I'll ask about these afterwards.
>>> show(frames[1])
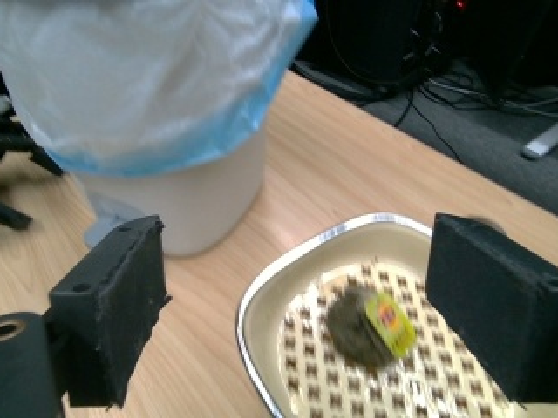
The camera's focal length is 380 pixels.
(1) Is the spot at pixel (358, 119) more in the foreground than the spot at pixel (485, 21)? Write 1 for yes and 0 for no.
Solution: 1
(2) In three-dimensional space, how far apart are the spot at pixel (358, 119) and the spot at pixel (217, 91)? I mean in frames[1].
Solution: 342 mm
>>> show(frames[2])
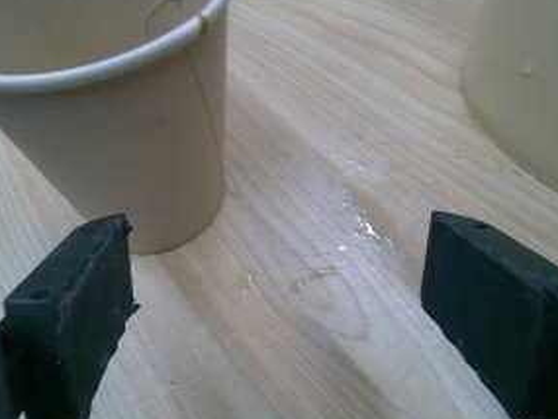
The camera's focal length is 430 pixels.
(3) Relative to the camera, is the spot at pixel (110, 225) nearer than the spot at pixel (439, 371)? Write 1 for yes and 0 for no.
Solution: 1
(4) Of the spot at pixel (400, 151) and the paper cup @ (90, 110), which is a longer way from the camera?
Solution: the spot at pixel (400, 151)
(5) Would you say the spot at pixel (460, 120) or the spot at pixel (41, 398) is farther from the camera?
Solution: the spot at pixel (460, 120)
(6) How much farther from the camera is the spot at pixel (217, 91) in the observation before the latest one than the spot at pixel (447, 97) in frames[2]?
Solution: 51 mm
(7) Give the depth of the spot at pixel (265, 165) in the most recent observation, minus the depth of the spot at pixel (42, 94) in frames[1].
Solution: -63 mm
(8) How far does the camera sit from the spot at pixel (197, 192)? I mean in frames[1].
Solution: 311 mm
